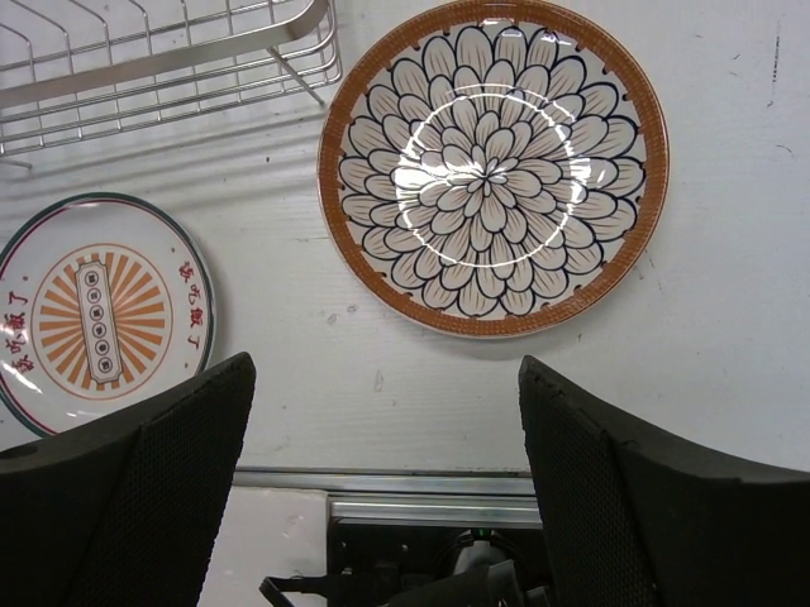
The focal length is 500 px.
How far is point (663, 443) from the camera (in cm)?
8.2
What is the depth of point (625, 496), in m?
0.08
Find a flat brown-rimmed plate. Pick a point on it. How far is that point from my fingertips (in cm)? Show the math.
Where the fingertips would meet: pixel (384, 366), depth ≈ 14.9 cm
Flat brown-rimmed plate: pixel (491, 162), depth ≈ 32.0 cm
Ahead = object depth − fingertip depth = 32.0 − 14.9 = 17.1 cm
Right of the fingertips ≈ 6.2 cm
Down from the fingertips ≈ -11.3 cm
Total distance = √(ahead² + right² + down²) = √(17.1² + 6.2² + (-11.3)²) = 21.4 cm
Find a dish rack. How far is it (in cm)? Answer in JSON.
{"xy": [165, 63], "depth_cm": 24.6}
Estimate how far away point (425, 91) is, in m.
0.32
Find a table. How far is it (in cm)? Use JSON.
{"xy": [747, 316], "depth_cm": 29.9}
